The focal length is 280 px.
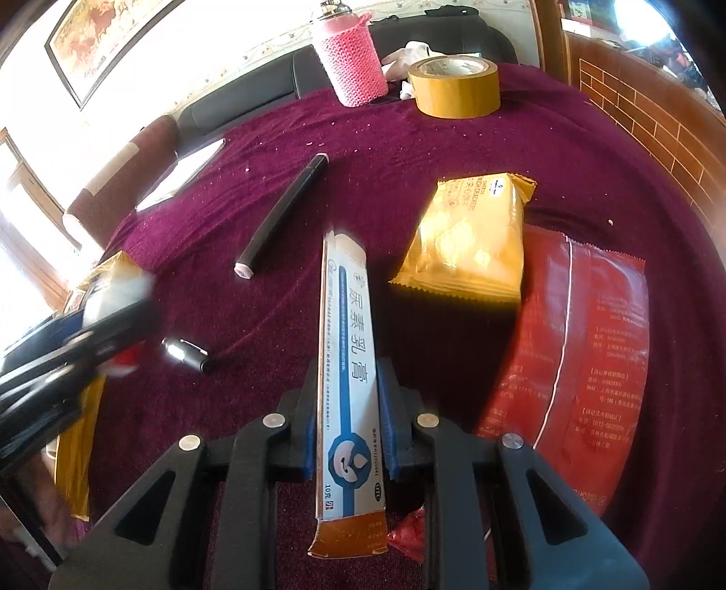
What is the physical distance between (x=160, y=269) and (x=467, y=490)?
14.43 inches

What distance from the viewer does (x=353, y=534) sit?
65 mm

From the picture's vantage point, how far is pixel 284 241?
23.5cm

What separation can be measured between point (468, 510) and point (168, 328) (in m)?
0.27

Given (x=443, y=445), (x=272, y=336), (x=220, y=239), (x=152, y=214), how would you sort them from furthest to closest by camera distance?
(x=152, y=214), (x=220, y=239), (x=272, y=336), (x=443, y=445)

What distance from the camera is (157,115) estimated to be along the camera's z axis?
1094 mm

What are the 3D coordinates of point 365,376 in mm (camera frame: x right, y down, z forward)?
(5, 28, 101)

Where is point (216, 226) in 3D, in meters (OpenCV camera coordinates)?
(-0.162, -0.087, 0.300)

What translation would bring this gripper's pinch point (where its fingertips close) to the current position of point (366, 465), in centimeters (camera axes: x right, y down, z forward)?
(0.3, 1.7, -4.9)

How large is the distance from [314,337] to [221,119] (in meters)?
1.41

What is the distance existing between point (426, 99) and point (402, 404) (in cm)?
36.0

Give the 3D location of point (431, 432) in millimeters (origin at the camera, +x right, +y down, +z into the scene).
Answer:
(23, 39, 73)

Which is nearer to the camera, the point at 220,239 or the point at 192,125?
the point at 220,239

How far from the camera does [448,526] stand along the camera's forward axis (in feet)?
0.14

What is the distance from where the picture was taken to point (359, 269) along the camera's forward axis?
0.451 ft

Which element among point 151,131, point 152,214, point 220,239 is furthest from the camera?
point 151,131

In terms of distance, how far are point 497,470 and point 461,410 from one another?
0.206ft

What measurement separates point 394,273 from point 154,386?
22.1 centimetres

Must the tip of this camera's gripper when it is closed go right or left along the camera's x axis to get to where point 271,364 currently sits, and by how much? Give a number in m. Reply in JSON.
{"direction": "left", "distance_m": 0.056}

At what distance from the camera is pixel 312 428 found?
7.8 centimetres

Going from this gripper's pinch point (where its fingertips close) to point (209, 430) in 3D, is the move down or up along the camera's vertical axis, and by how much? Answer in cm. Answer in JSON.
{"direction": "down", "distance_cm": 5.5}

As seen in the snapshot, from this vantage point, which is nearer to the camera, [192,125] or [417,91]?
[417,91]

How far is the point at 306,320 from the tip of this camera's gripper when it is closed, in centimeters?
7.1

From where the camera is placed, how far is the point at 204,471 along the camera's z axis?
0.06 metres

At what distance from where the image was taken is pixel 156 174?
1.16 metres

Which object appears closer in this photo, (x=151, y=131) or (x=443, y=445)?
(x=443, y=445)

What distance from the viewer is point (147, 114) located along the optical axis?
106.8 centimetres
